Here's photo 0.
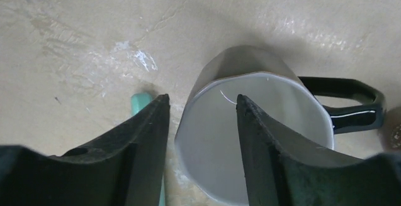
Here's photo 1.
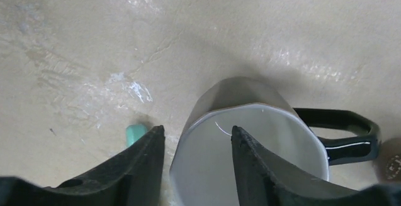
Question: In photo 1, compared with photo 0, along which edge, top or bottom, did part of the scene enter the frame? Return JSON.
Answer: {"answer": "top"}

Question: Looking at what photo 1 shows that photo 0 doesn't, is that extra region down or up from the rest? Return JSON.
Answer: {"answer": "up"}

